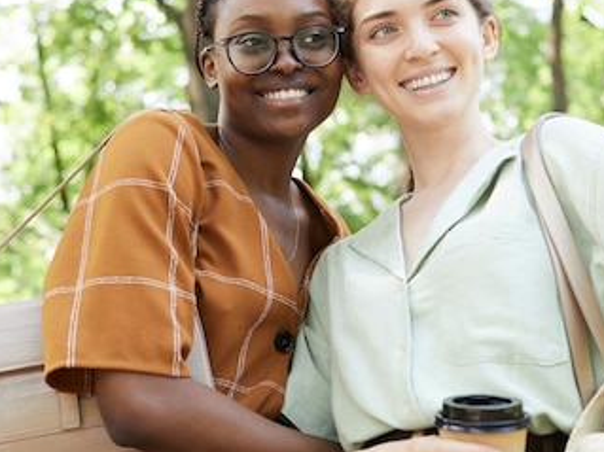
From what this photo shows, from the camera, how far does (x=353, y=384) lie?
2236 millimetres

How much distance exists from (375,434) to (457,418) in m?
0.41

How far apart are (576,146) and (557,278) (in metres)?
0.24

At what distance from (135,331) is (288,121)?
0.70 metres

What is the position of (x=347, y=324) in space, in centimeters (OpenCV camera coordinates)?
(9, 20, 234)

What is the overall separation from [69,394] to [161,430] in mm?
269

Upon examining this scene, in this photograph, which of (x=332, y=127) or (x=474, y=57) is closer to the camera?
(x=474, y=57)

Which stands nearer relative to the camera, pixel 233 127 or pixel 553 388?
pixel 553 388

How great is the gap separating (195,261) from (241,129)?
0.44 metres

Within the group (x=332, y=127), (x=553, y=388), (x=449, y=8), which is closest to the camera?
(x=553, y=388)

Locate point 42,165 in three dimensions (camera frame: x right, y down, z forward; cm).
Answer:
(-502, -118, 2183)

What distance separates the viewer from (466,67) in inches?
94.2

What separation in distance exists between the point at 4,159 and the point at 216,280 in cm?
2133

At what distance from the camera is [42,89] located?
19791 millimetres

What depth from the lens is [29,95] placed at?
20.3 m

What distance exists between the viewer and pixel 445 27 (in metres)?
2.38

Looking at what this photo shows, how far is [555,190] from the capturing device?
6.85 feet

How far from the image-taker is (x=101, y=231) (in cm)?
228

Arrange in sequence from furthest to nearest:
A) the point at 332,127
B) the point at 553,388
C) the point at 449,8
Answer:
the point at 332,127 > the point at 449,8 > the point at 553,388

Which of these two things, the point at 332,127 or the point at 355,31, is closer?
the point at 355,31

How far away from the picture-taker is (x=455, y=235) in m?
2.19

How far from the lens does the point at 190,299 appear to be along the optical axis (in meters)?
2.32

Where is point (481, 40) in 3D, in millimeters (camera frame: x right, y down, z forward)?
(397, -409, 2467)
